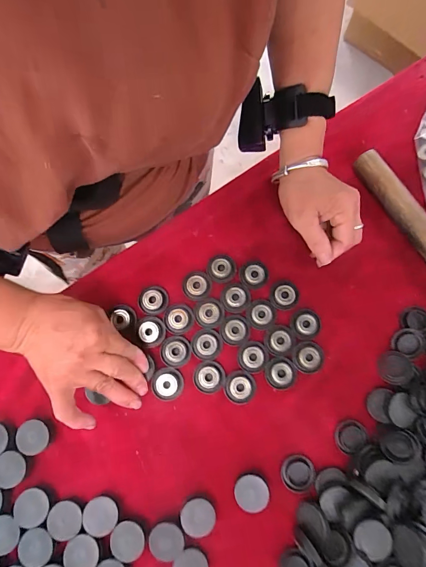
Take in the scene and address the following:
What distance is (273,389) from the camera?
13.76 inches

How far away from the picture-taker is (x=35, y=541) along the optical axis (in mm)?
307

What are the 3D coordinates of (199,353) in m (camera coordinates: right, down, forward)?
(-0.015, 0.075, 0.352)

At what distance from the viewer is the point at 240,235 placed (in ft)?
1.248

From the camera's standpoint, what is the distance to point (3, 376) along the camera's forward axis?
34.0cm

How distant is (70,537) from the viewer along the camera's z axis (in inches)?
12.03

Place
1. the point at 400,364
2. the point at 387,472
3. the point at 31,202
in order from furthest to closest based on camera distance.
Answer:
the point at 400,364 → the point at 387,472 → the point at 31,202

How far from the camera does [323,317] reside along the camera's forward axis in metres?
0.360

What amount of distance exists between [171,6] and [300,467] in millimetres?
380

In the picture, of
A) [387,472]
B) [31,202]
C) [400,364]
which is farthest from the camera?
[400,364]

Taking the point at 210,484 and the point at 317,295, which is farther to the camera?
the point at 317,295

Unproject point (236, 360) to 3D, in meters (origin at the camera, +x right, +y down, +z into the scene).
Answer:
(0.025, 0.082, 0.351)

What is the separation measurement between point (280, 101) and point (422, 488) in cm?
39.7

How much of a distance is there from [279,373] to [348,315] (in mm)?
101

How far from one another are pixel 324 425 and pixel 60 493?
10.58 inches

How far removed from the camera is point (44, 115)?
0.594 ft

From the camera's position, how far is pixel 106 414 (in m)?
0.341

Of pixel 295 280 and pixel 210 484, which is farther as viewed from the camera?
pixel 295 280

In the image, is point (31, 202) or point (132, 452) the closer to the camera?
point (31, 202)

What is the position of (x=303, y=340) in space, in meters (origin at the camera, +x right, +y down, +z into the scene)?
(0.097, 0.062, 0.354)

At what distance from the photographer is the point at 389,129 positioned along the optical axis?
0.411 m

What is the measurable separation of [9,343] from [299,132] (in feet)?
1.079

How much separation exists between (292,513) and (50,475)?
0.780ft
